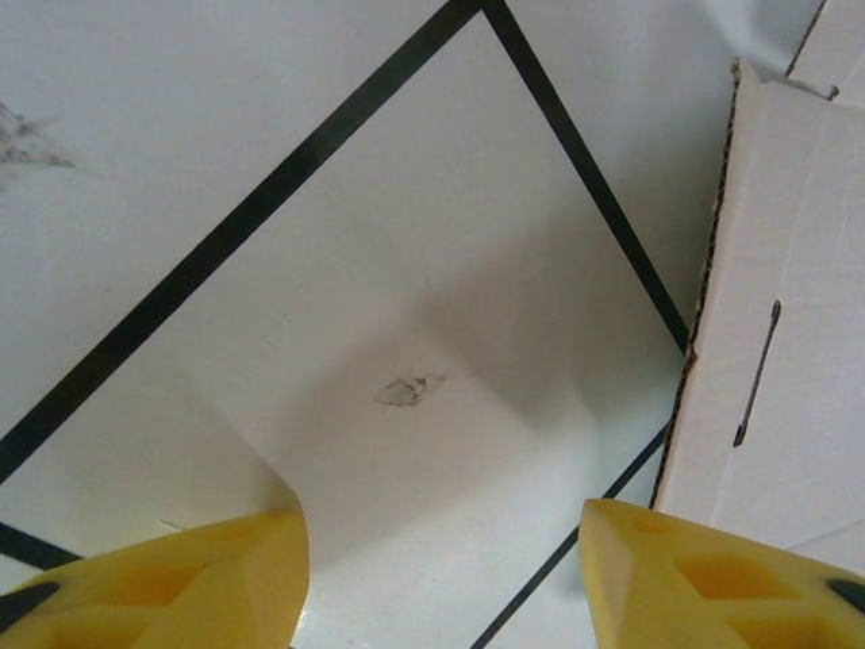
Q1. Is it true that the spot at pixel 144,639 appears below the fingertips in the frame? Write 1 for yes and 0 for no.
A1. 1

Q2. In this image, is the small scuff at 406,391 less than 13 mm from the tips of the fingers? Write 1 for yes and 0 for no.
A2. 0

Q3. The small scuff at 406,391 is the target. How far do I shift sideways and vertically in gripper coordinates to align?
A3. left: 5 mm, up: 24 mm

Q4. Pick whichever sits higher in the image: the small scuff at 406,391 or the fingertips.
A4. the small scuff at 406,391

